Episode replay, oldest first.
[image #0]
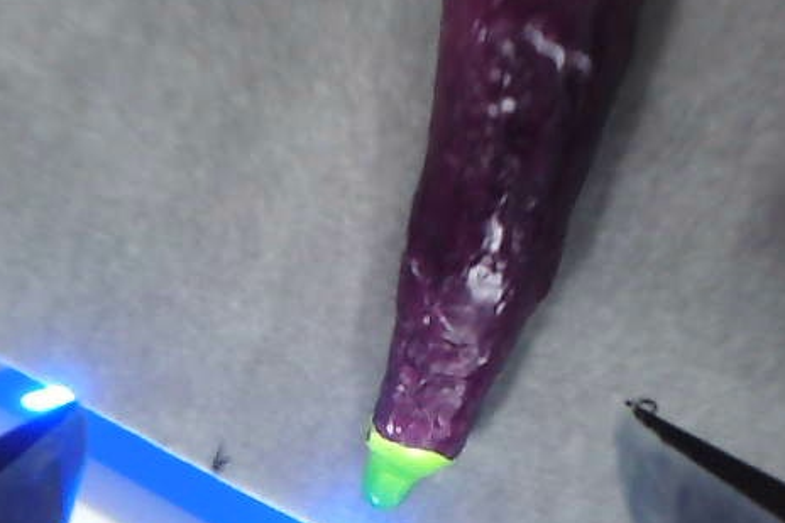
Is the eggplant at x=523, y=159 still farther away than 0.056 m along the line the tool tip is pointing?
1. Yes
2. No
2
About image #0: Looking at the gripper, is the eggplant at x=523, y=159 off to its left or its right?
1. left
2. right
2
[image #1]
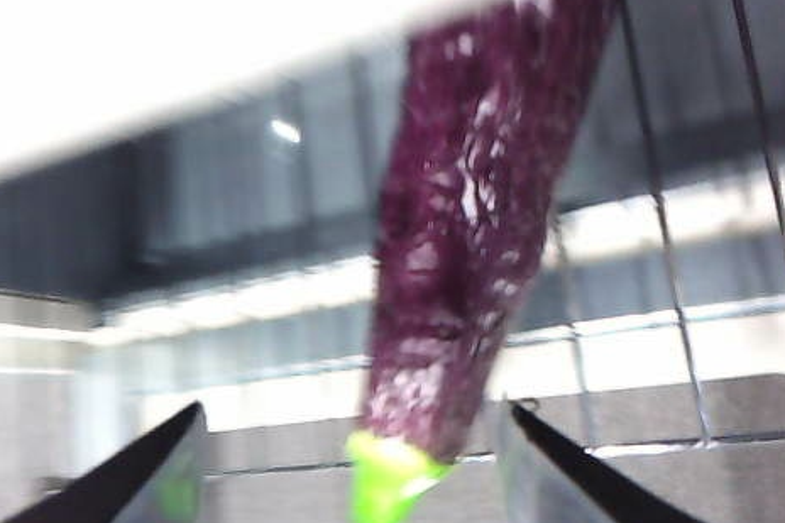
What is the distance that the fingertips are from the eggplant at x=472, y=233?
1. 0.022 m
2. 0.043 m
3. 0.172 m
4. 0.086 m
2
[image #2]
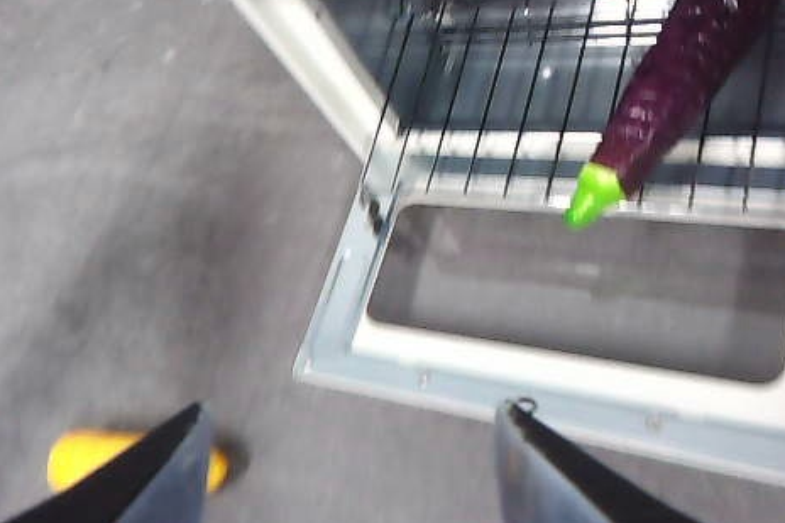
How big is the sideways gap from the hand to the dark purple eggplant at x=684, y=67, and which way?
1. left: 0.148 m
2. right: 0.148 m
2
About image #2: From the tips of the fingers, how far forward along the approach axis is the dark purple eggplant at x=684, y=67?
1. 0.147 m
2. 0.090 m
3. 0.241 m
3
